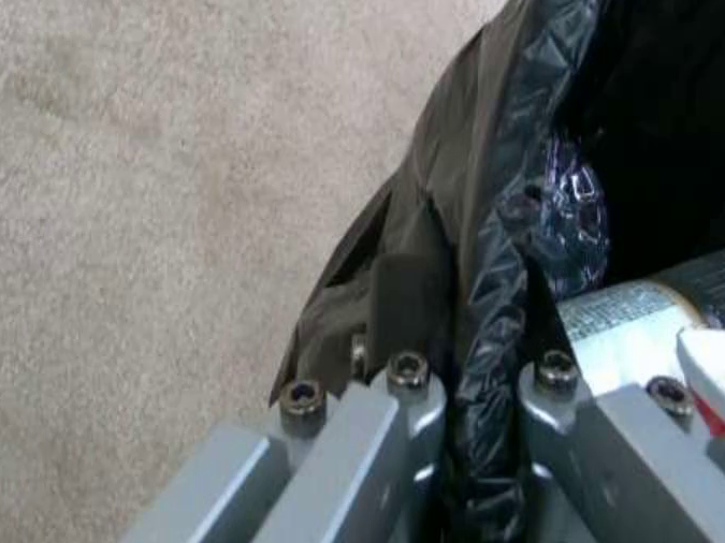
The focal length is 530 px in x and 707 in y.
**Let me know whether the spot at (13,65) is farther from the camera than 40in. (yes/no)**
no

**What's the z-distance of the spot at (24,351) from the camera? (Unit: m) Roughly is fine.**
Estimated at 0.37m.

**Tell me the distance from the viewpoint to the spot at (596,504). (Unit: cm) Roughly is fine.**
About 8cm.

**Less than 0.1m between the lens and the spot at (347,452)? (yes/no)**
yes

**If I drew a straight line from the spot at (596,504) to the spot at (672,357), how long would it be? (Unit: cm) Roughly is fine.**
Estimated: 8cm.

